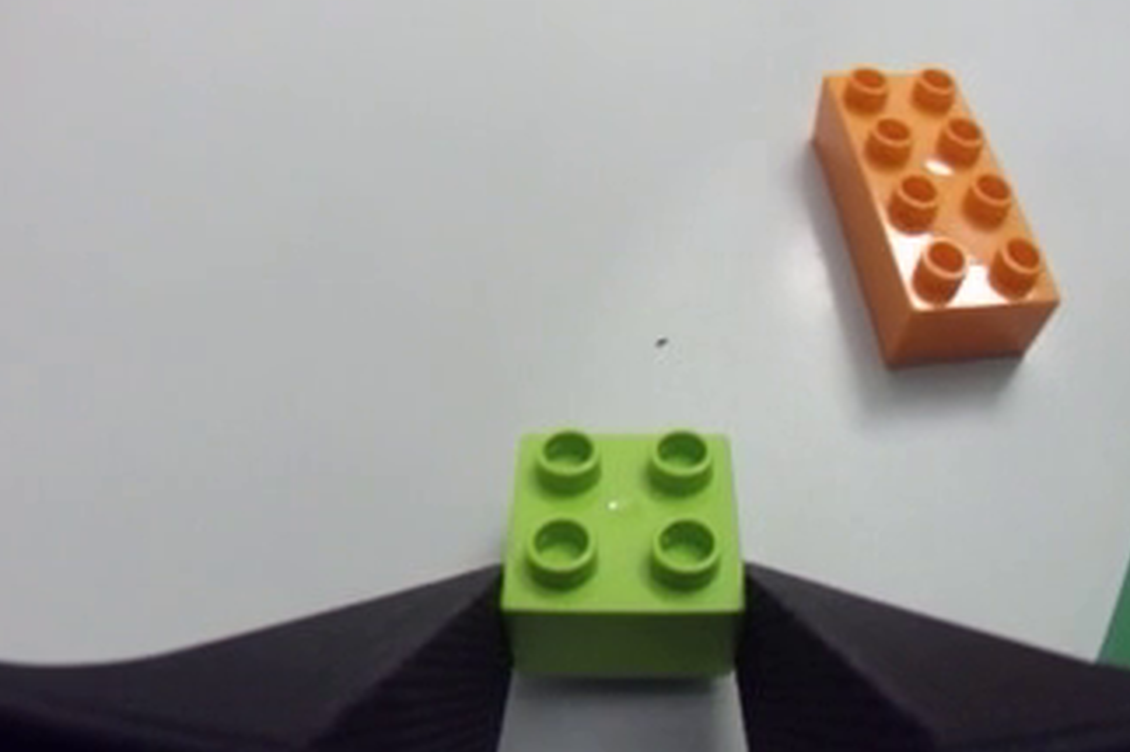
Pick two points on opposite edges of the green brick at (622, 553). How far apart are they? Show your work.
Actual span: about 3.6 cm
Edge pixels: (622, 435), (622, 676)
Span in the image = 676 - 435 = 241 px
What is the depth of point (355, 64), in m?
0.197
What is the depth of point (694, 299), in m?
0.153
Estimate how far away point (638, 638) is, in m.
0.106
